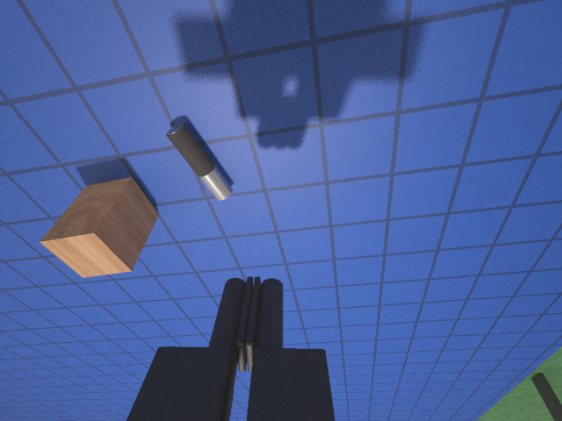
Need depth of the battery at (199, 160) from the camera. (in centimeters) Approximately 14.3 cm.
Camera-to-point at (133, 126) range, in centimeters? About 14.2 cm from the camera.
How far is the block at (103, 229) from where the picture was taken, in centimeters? Depth: 13.7 cm.
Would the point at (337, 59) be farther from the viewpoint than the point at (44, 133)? No
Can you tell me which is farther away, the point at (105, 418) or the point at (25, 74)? It would be the point at (105, 418).
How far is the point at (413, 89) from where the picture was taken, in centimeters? Somewhere near 12.6 cm.
